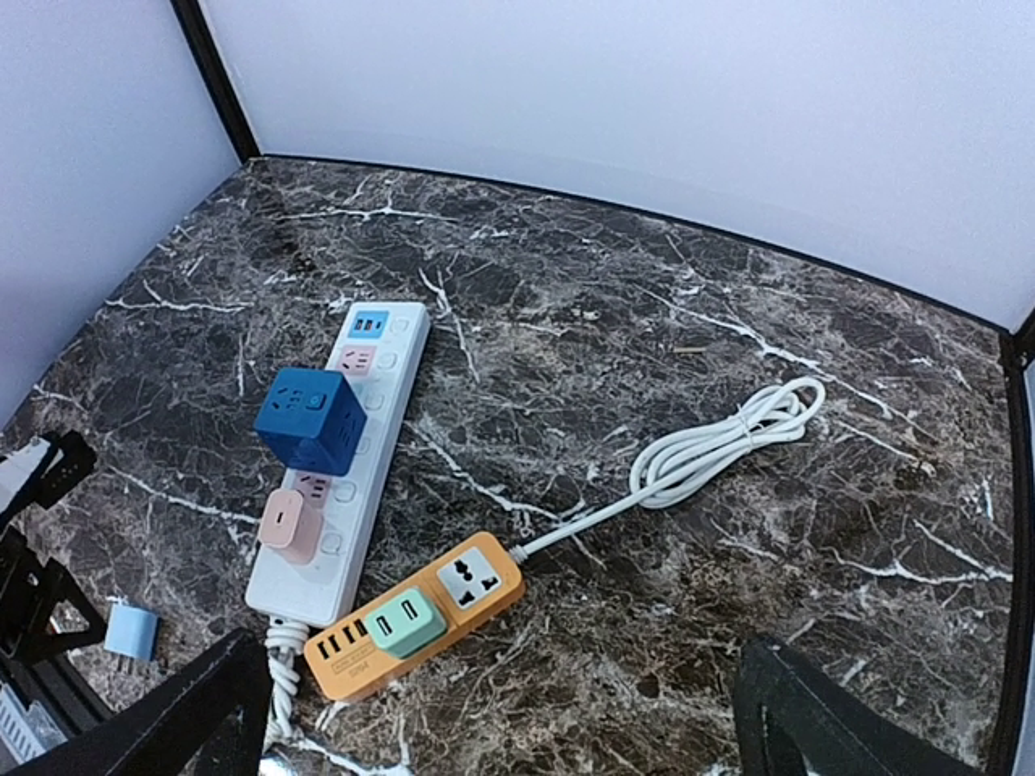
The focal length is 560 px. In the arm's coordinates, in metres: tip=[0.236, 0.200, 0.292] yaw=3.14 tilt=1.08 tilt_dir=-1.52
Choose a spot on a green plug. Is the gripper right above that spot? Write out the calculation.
Green plug: at (408, 623)
Going straight down, the gripper lands at: (549, 721)
Gap right in the picture: about -0.078 m
Gap up in the picture: about 0.056 m
Picture right, in the arm's axes = (cos(yaw), sin(yaw)) = (cos(3.14), sin(3.14)) = (-1.000, 0.002)
Picture up, in the arm's axes = (-sin(yaw), cos(yaw)) = (-0.002, -1.000)
Move = gap right * picture right + gap up * picture up = -0.078 * (-1.000, 0.002) + 0.056 * (-0.002, -1.000) = (0.078, -0.056) m
Goal = tip + move = (0.236, 0.200) + (0.078, -0.056) = (0.314, 0.144) m
Length of the move = sqrt(0.078^2 + (-0.056)^2) = 0.096 m
Lined up (within 0.02 m)? 0.096 >= 0.02, so no
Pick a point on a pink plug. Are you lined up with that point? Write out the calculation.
Pink plug: at (288, 529)
Going straight down, the gripper lands at: (549, 721)
Gap right in the picture: about -0.167 m
Gap up in the picture: about 0.117 m
Picture right, in the arm's axes = (cos(yaw), sin(yaw)) = (cos(3.14), sin(3.14)) = (-1.000, 0.002)
Picture up, in the arm's axes = (-sin(yaw), cos(yaw)) = (-0.002, -1.000)
Move = gap right * picture right + gap up * picture up = -0.167 * (-1.000, 0.002) + 0.117 * (-0.002, -1.000) = (0.167, -0.117) m
Goal = tip + move = (0.236, 0.200) + (0.167, -0.117) = (0.403, 0.083) m
Length of the move = sqrt(0.167^2 + (-0.117)^2) = 0.204 m
Lined up (within 0.02 m)? 0.204 >= 0.02, so no
